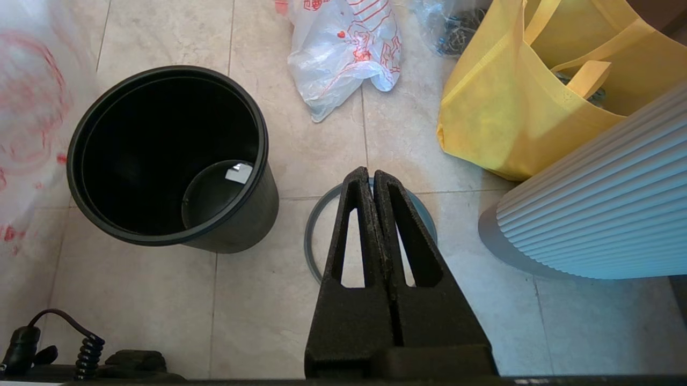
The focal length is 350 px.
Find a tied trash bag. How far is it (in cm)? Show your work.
Position in the image: (346, 31)
Opposite edges: (287, 63), (400, 39)
Size in the image = √((400 - 287)² + (63 - 39)²) = 116 px
Actual size ≈ 24.4 cm
Distance from the camera = focal length × actual size / size in the image = 350 × 24.4 / 116 = 73.6 cm
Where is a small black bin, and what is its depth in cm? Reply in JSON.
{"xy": [168, 148], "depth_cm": 61.5}
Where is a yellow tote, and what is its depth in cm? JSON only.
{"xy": [518, 118], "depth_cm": 55.3}
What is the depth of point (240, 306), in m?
0.635
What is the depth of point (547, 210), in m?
0.471
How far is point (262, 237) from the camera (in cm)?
66.4
